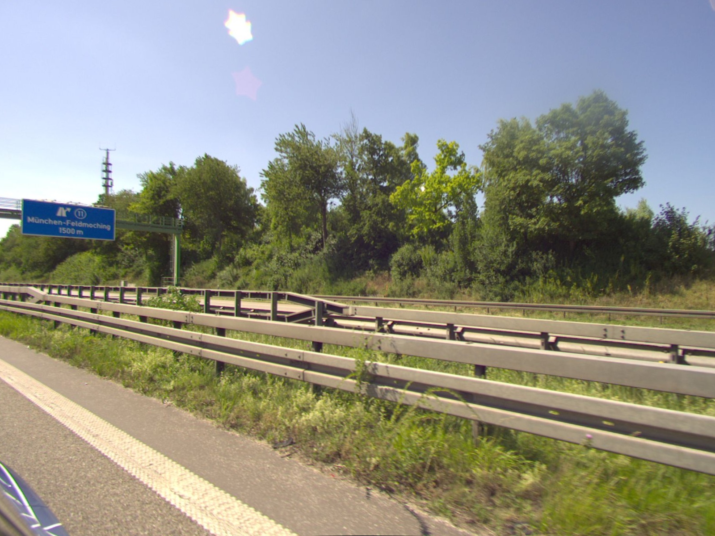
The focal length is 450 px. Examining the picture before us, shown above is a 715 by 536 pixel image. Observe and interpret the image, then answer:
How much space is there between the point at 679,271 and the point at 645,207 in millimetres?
21818

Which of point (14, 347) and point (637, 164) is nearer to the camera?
point (14, 347)

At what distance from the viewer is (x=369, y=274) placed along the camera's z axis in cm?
3634

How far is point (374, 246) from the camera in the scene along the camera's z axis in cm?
3619

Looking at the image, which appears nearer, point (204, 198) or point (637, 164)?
point (637, 164)

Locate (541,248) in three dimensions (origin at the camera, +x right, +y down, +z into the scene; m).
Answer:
(12.01, -1.23, 28.72)

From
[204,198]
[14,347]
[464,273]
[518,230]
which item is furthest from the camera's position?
[204,198]

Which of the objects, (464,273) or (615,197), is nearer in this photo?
(615,197)

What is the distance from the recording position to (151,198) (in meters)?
61.3

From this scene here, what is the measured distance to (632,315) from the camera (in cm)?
1915

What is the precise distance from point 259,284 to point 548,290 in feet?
92.3

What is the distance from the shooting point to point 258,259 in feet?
158

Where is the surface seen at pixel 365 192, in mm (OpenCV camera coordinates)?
(703, -6305, 38263)

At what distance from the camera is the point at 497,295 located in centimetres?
2708

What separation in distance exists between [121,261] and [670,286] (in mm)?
75349

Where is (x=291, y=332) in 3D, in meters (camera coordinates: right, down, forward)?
(-1.89, 1.81, 12.83)

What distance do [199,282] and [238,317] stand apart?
46832 millimetres

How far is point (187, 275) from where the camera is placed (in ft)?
185

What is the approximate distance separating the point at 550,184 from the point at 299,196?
71.2ft

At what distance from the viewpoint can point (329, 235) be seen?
45.9 m

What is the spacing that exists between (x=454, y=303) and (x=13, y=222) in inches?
1646

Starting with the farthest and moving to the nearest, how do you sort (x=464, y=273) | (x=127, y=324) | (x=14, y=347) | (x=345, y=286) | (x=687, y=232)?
(x=345, y=286)
(x=464, y=273)
(x=687, y=232)
(x=127, y=324)
(x=14, y=347)

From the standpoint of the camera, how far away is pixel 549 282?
26177mm
